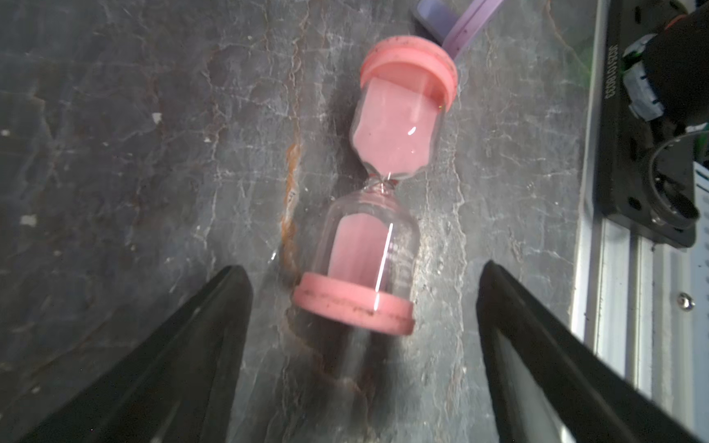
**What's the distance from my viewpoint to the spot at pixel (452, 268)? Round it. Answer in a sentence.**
The camera's distance to the spot at pixel (452, 268) comes out to 5 inches.

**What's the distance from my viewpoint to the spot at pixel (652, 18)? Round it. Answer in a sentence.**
The camera's distance to the spot at pixel (652, 18) comes out to 7 inches.

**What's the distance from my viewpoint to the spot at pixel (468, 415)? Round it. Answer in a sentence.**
The camera's distance to the spot at pixel (468, 415) comes out to 5 inches.

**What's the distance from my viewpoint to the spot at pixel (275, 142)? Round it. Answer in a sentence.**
The camera's distance to the spot at pixel (275, 142) comes out to 5 inches.

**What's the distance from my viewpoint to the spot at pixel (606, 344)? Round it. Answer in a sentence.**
The camera's distance to the spot at pixel (606, 344) comes out to 6 inches.

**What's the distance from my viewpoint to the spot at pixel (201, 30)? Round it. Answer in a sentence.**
The camera's distance to the spot at pixel (201, 30) comes out to 5 inches.

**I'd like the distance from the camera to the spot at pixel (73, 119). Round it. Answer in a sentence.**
In camera coordinates, the spot at pixel (73, 119) has a depth of 4 inches.

